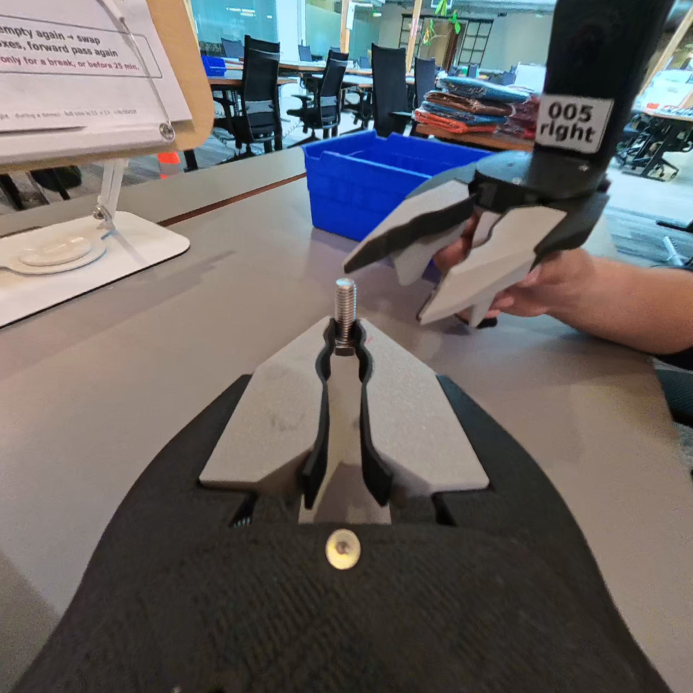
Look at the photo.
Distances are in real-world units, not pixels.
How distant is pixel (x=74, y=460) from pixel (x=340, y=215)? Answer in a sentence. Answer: Pixel (x=340, y=215) and pixel (x=74, y=460) are 37 cm apart.
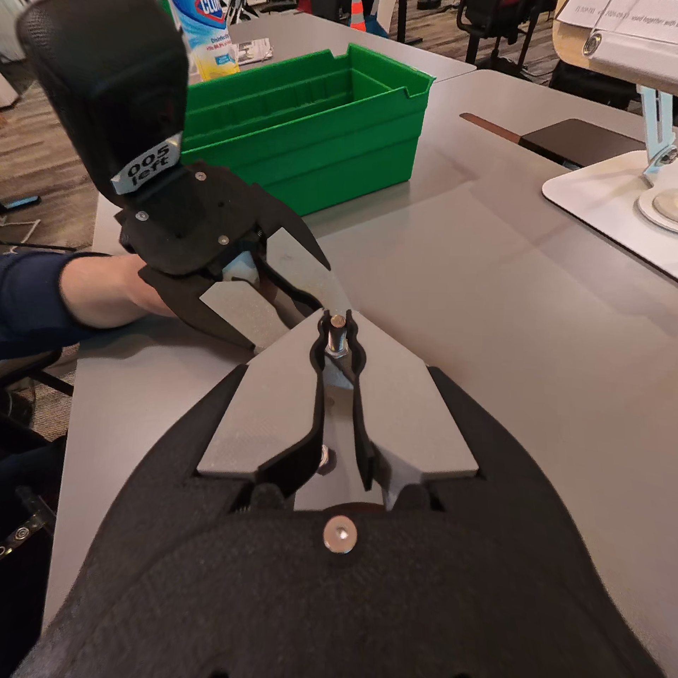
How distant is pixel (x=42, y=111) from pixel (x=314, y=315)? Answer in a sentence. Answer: Pixel (x=314, y=315) and pixel (x=42, y=111) are 574 cm apart.
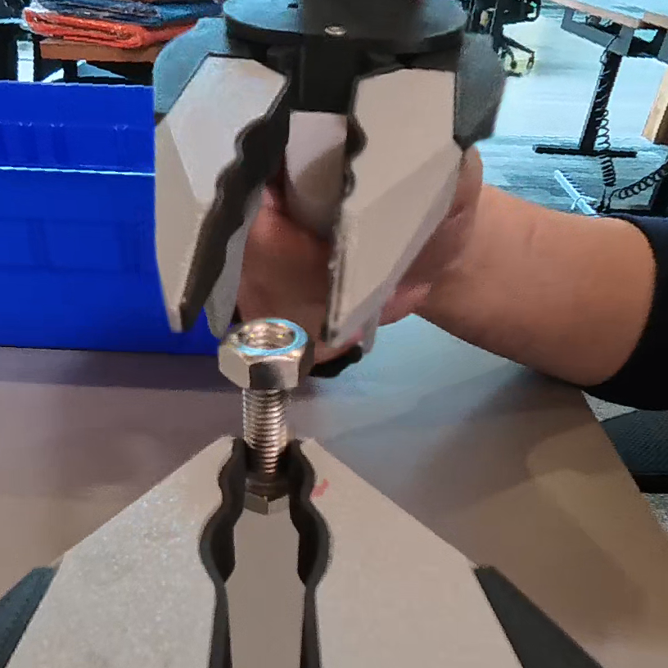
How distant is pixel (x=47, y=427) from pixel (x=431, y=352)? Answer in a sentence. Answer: Pixel (x=431, y=352) and pixel (x=47, y=427) are 23 cm apart.
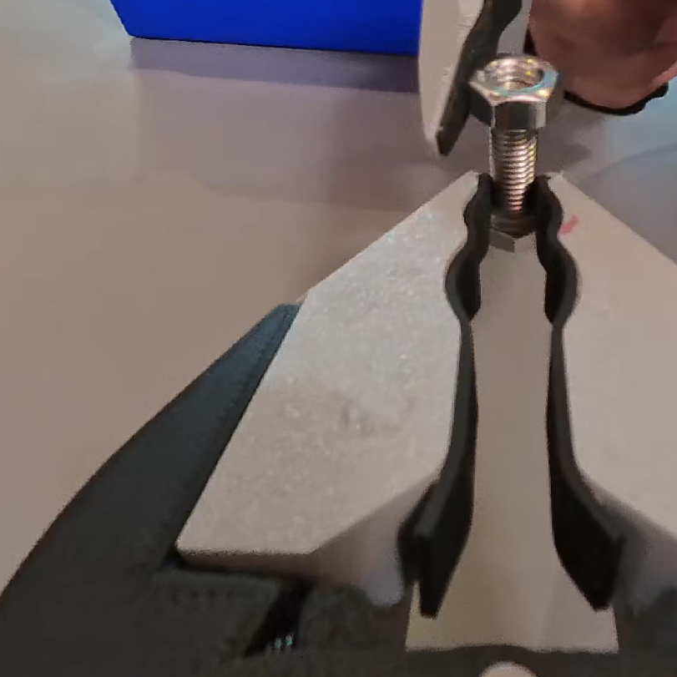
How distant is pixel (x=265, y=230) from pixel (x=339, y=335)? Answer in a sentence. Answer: Pixel (x=339, y=335) and pixel (x=265, y=230) are 20 cm apart.
